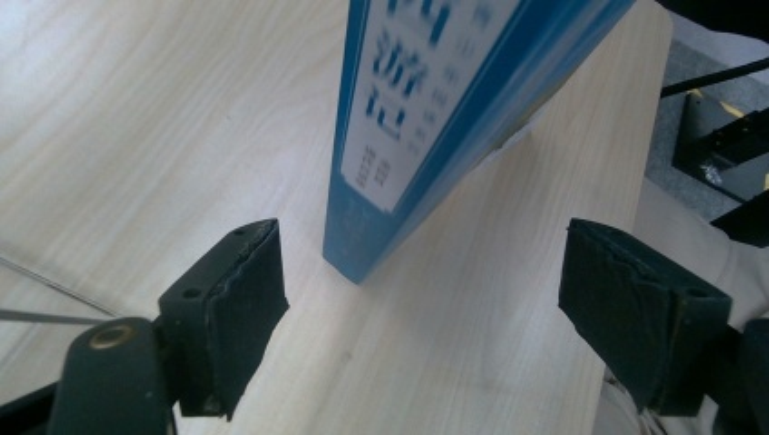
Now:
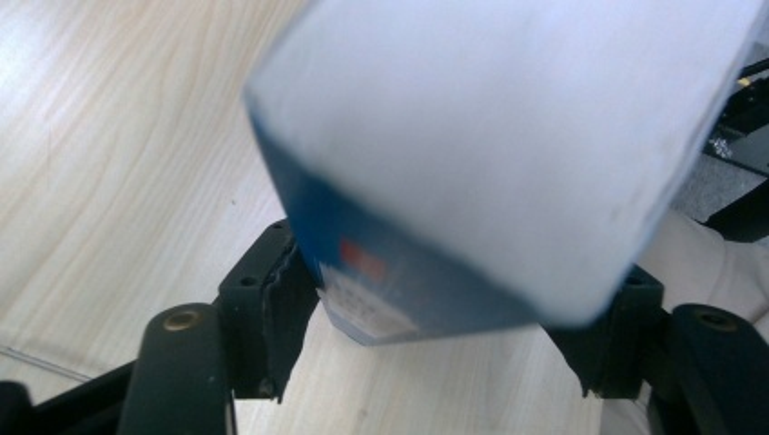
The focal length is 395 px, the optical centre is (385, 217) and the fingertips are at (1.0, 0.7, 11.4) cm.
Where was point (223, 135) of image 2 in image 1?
[227, 46]
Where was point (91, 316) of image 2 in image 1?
[52, 214]
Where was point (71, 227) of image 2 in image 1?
[41, 117]
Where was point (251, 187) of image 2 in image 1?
[250, 104]
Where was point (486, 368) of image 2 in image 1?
[486, 324]
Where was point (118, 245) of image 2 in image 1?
[94, 144]
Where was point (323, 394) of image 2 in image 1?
[306, 330]
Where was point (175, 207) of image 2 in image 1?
[163, 113]
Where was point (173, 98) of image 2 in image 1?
[174, 1]
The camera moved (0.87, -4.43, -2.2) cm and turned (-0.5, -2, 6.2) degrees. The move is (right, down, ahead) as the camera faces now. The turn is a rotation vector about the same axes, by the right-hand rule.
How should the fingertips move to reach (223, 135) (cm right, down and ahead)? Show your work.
Match in image 1: (227, 46)
Lens distortion: small
Without the rotation = (227, 46) rotated by (0.5, 2, -6.2) degrees = (225, 61)
Parallax in y = 61 − 135 = -74 px
Pixels from centre = 61 − 217 = -156 px
Depth = (focal length × move down − pixels from centre × move ahead) / parallax = (395 × (-4.43) − (-156) × (-2.2)) / (-74) = (-1749.85 − 343.2) / (-74) = -2093.05 / (-74) = 28.3 cm
Right of the camera = (x − centre x) × depth / focal length = (223 − 385) × 28.3 / 395 = -11.6 cm
Down from the camera = (y − centre y) × depth / focal length = (135 − 217) × 28.3 / 395 = -5.9 cm
From the fingertips = (right, down, depth) − fingertips = (-11.6, -5.9, 28.3) − (1.0, 0.7, 11.4) = (-12.6, -6.6, 16.9) cm
Is that point where the fingertips would close? no
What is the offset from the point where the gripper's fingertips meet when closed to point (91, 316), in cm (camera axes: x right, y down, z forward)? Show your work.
Match in image 1: (52, 214)
Lens distortion: small
Without the rotation = (52, 214) rotated by (0.5, 2, -6.2) degrees = (76, 245)
Parallax in y = 245 − 316 = -71 px
Pixels from centre = 245 − 217 = 28 px
Depth = (focal length × move down − pixels from centre × move ahead) / parallax = (395 × (-4.43) − 28 × (-2.2)) / (-71) = (-1749.85 − (-61.6)) / (-71) = -1688.25 / (-71) = 23.8 cm
Right of the camera ≈ -17.9 cm
Down from the camera ≈ 6.0 cm
From the fingertips = (right, down, depth) − fingertips = (-17.9, 6.0, 23.8) − (1.0, 0.7, 11.4) = (-18.9, 5.3, 12.4) cm
Is that point where the fingertips would close? no
